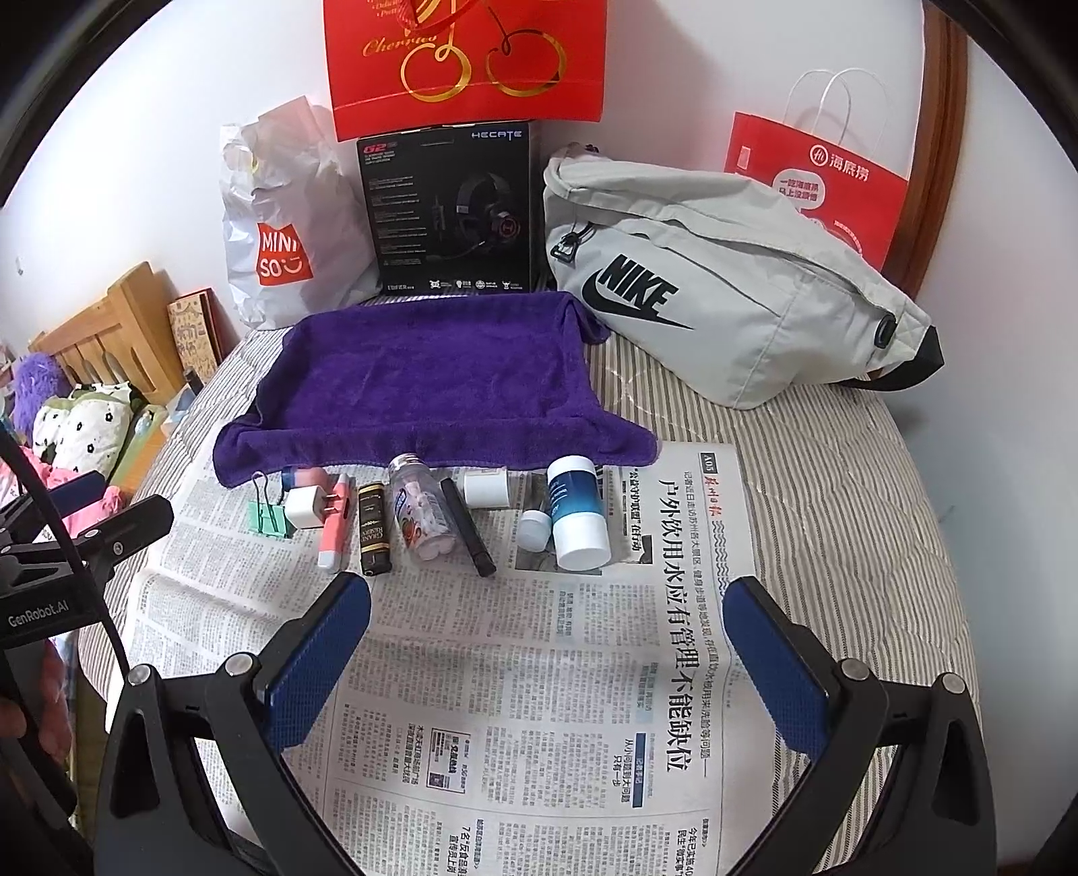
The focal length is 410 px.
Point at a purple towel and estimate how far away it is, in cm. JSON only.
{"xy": [480, 378], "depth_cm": 39.7}
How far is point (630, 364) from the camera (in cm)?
42.4
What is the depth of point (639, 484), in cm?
32.0
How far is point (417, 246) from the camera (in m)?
0.463
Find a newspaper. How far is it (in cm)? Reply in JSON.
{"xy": [529, 719], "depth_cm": 20.6}
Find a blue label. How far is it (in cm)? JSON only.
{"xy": [574, 490], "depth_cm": 27.9}
